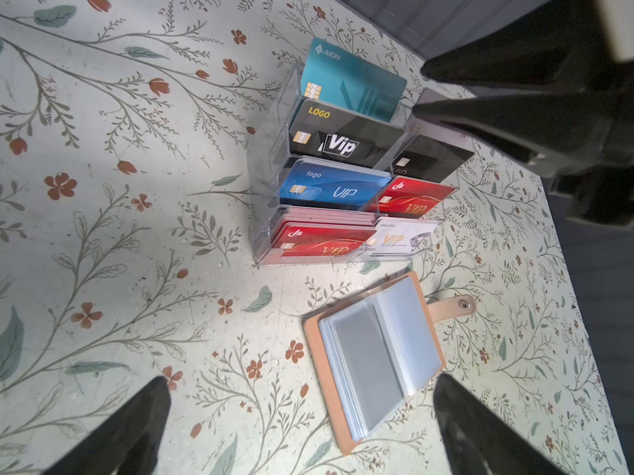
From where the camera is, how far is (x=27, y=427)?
130 millimetres

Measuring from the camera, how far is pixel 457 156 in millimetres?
265

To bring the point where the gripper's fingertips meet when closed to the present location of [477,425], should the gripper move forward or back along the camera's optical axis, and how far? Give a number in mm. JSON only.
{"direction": "back", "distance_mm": 21}

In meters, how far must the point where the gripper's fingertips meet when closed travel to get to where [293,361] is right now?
0.13

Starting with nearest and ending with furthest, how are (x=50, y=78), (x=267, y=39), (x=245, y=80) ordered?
(x=50, y=78) → (x=245, y=80) → (x=267, y=39)

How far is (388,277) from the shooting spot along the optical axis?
0.31 metres

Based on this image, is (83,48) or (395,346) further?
(395,346)

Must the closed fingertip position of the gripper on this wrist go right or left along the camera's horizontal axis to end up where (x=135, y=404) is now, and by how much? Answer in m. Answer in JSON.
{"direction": "left", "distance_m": 0.047}

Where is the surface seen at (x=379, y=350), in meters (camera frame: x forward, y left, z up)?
(0.253, -0.057, -0.098)

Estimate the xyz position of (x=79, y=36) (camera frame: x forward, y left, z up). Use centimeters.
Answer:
(18.8, 17.8, 14.0)

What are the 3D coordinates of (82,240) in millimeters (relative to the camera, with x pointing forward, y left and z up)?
(161, 150, -2)

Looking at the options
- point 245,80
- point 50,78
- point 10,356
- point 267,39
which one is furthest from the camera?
point 267,39

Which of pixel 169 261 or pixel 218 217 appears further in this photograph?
pixel 218 217

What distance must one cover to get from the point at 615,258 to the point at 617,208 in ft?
2.15

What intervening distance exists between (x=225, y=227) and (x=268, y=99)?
0.457ft

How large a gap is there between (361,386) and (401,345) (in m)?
0.06

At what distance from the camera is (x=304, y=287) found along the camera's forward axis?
24.2 cm

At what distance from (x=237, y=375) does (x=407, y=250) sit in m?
0.22

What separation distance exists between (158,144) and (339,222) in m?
0.15

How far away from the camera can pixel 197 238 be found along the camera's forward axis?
20.0cm

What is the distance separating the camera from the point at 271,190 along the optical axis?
0.20 metres

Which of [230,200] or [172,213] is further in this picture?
[230,200]

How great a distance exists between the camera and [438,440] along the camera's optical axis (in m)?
0.28

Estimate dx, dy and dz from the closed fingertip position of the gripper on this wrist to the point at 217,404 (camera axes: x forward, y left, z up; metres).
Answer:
(0.087, 0.062, -0.057)

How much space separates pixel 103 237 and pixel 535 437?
0.54 metres

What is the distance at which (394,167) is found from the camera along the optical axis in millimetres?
248

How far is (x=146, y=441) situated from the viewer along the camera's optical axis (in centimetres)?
8.0
